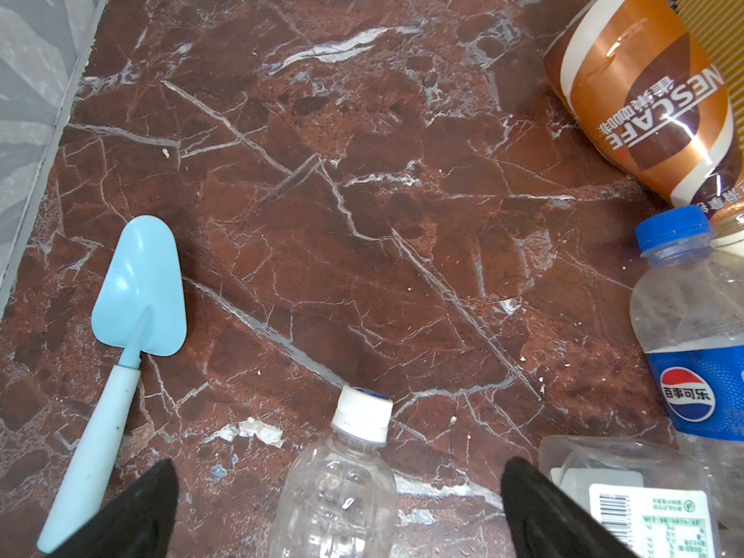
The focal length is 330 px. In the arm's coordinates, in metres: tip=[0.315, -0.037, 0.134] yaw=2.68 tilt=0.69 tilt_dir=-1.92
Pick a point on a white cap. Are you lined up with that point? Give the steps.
White cap: at (362, 412)
Going straight down, the gripper lands at: (350, 431)
Offset right in the image ≈ 0.007 m
Offset up in the image ≈ 0.009 m
Image right, in the arm's axes = (cos(yaw), sin(yaw)) = (cos(2.68), sin(2.68)) = (-0.895, 0.445)
Image up, in the arm's axes = (-sin(yaw), cos(yaw)) = (-0.445, -0.895)
Move = offset right × image right + offset up × image up = 0.007 × (-0.895, 0.445) + 0.009 × (-0.445, -0.895) = (-0.010, -0.005) m
Target = tip + move = (0.315, -0.037) + (-0.010, -0.005) = (0.305, -0.042) m
Distance to move = √((-0.010)² + (-0.005)²) = 0.011 m
Lined up (within 0.02 m)? 0.011 < 0.02, so yes
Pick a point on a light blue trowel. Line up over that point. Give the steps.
Light blue trowel: at (138, 316)
Going straight down, the gripper lands at: (350, 431)
Offset right in the image ≈ -0.153 m
Offset up in the image ≈ 0.066 m
Image right, in the arm's axes = (cos(yaw), sin(yaw)) = (cos(2.68), sin(2.68)) = (-0.895, 0.445)
Image up, in the arm's axes = (-sin(yaw), cos(yaw)) = (-0.445, -0.895)
Move = offset right × image right + offset up × image up = -0.153 × (-0.895, 0.445) + 0.066 × (-0.445, -0.895) = (0.108, -0.127) m
Target = tip + move = (0.315, -0.037) + (0.108, -0.127) = (0.423, -0.164) m
Distance to move = √(0.108² + (-0.127)²) = 0.167 m
Already lined up (within 0.02 m)? 0.167 ≥ 0.02, so no
